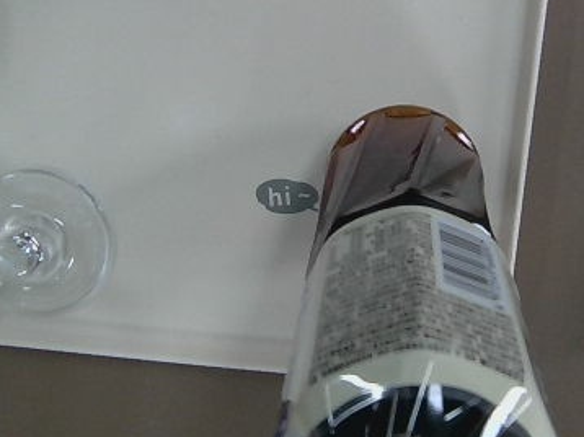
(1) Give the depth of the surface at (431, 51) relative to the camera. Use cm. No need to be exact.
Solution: 32 cm
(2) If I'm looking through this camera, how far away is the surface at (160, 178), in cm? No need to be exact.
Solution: 35 cm
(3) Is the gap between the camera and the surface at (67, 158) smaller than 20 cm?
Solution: No
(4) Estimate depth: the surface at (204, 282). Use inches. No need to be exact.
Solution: 14 in
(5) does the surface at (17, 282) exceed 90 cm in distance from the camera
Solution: No
